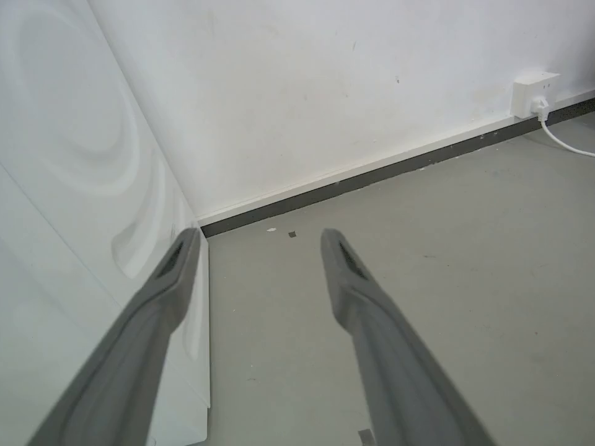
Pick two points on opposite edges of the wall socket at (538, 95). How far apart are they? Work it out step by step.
Physical size ≈ 10.1 cm
Endpoints: (513, 91), (555, 98)
Size in the image = √((555 - 513)² + (98 - 91)²) = 43 px
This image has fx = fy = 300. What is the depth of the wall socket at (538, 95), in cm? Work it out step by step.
Distance = focal length · physical size / size in the image = 300 · 10.1 / 43 = 70.5 cm
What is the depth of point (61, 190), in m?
0.290
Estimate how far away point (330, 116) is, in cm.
71.5
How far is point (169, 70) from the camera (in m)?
0.620
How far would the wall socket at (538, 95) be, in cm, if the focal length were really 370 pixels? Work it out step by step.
Distance = focal length · physical size / size in the image = 370 · 10.1 / 43 = 86.9 cm
